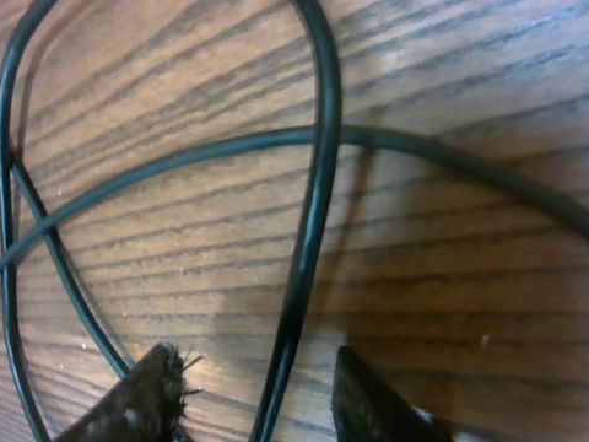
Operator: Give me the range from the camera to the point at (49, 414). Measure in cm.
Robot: 16.2 cm
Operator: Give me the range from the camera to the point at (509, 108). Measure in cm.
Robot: 8.1 cm
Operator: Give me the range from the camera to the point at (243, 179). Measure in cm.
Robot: 10.8 cm
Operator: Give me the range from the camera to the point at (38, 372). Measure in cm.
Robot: 16.2 cm
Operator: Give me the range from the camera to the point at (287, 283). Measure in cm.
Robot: 10.6 cm
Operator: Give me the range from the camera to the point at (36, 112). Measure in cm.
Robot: 14.0 cm
